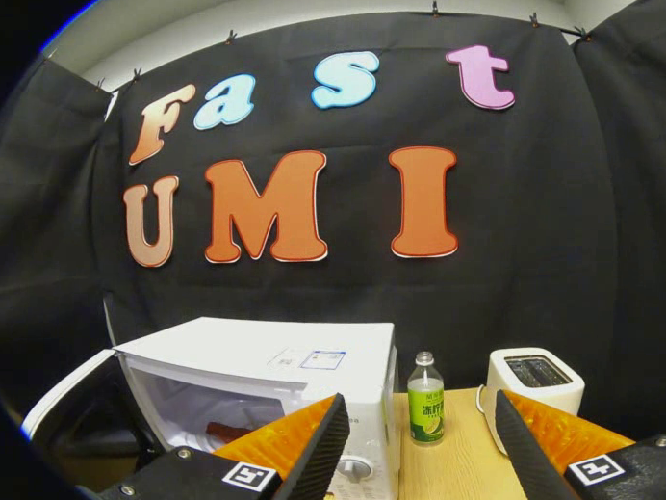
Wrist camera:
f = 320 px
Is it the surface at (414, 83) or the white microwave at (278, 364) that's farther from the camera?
surface at (414, 83)
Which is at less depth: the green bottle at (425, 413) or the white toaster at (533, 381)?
white toaster
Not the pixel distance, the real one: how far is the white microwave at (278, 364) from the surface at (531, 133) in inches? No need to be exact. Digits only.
32
